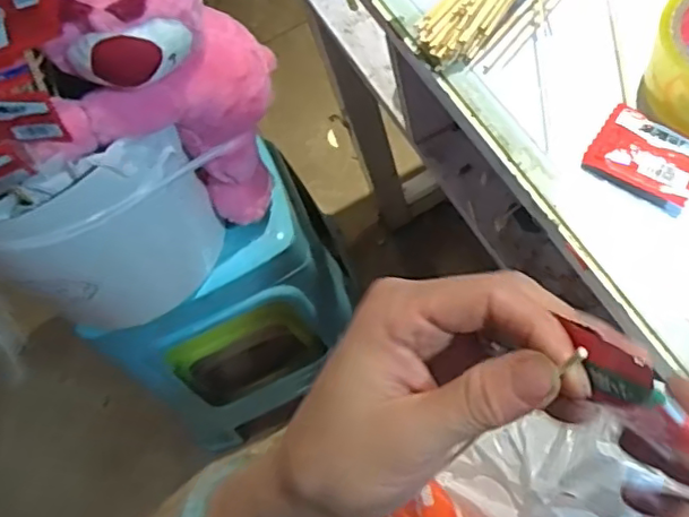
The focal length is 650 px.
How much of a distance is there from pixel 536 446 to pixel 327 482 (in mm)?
218

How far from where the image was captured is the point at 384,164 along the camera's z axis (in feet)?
3.71

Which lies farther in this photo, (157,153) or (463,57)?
(157,153)

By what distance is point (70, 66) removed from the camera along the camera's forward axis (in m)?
0.57

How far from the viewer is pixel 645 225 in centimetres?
37.3

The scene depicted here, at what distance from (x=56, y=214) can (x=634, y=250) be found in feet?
1.55

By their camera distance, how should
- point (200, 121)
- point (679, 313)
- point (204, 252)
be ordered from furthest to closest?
point (204, 252) → point (200, 121) → point (679, 313)

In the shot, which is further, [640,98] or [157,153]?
[157,153]

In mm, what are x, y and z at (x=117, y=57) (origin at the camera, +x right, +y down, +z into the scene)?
(-172, -160, 544)

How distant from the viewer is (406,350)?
22.0 cm

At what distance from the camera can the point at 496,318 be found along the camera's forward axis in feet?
0.67

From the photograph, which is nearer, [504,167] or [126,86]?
[504,167]

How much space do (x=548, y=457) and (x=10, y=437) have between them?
1092mm

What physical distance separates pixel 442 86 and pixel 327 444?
298 mm

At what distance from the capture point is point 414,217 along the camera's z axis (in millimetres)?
1221

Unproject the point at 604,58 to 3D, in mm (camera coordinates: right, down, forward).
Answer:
(185, -143, 429)

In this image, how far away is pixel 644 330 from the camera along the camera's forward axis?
0.35 meters

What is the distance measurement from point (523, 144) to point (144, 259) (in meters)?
0.45

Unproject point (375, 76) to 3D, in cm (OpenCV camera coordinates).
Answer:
(3.4, -19.1, 67.3)

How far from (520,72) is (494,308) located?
29.3 centimetres

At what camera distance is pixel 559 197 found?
39.3 cm

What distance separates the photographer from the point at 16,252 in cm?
62.8

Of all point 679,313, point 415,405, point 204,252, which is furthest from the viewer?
point 204,252
